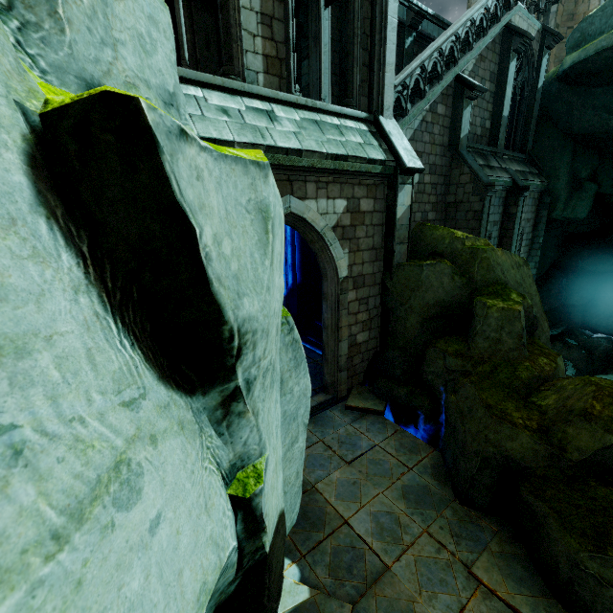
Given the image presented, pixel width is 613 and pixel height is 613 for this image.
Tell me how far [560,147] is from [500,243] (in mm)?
5794

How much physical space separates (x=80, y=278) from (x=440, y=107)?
43.5ft

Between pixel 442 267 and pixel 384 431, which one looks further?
pixel 442 267

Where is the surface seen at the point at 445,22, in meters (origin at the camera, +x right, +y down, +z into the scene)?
(6.00, -12.22, 13.19)

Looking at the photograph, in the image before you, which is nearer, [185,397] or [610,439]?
[185,397]

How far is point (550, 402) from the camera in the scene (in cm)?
551

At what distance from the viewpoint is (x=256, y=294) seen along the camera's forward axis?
167 cm

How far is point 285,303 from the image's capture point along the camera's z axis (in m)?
12.1

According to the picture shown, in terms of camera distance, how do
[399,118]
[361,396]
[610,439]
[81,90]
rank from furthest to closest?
[399,118], [361,396], [610,439], [81,90]

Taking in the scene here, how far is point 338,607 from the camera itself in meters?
4.12

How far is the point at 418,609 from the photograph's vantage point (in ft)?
13.5

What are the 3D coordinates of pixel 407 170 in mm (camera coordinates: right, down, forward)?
(2525, -3411, 7660)

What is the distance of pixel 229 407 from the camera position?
1.65 meters

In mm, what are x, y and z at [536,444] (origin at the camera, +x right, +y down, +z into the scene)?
(3708, 2228, 4934)

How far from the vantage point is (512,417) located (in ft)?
17.6

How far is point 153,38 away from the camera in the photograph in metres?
1.98

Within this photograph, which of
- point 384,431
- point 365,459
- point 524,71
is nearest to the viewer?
point 365,459

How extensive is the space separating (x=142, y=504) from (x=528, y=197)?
18.6 metres

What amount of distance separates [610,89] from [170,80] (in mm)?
17368

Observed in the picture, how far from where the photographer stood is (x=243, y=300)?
1.55m

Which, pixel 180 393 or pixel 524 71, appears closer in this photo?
pixel 180 393

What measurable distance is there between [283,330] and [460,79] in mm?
12339

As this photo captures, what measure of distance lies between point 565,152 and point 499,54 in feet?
18.6
